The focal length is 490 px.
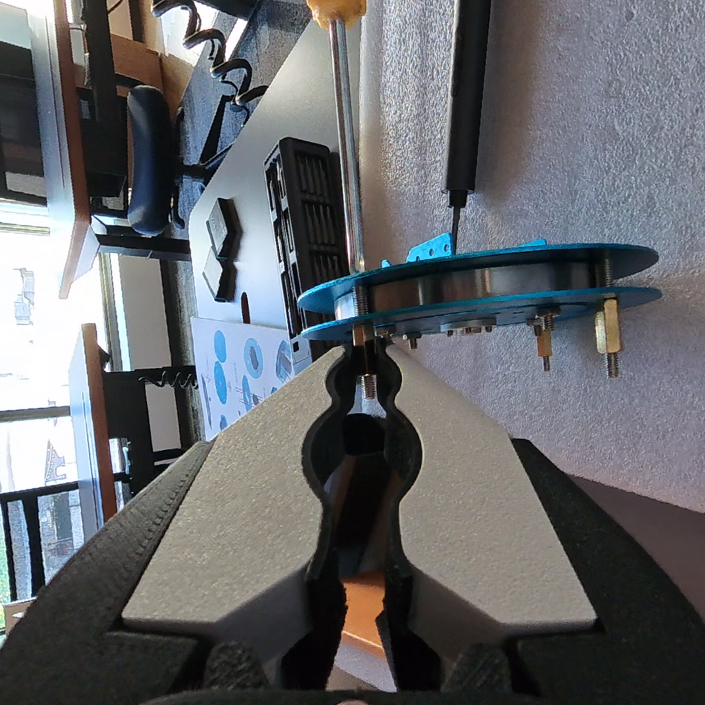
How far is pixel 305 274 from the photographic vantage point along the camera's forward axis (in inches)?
13.21

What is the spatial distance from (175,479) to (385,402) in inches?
2.15

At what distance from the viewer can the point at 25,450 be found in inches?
118.47

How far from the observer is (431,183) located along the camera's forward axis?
0.911 ft

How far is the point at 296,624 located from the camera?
0.226 feet

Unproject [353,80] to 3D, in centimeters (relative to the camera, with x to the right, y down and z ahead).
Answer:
(0.2, -17.7, 34.0)

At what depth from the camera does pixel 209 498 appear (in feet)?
0.269

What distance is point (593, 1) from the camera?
0.649ft

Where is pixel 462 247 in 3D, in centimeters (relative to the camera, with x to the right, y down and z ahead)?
(5.8, -5.3, 26.0)

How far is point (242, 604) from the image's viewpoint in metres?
0.064

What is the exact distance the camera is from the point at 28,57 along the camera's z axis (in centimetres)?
328.9

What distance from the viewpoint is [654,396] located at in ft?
0.585

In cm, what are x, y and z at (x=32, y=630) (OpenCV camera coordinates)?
(-4.2, 3.7, 6.2)
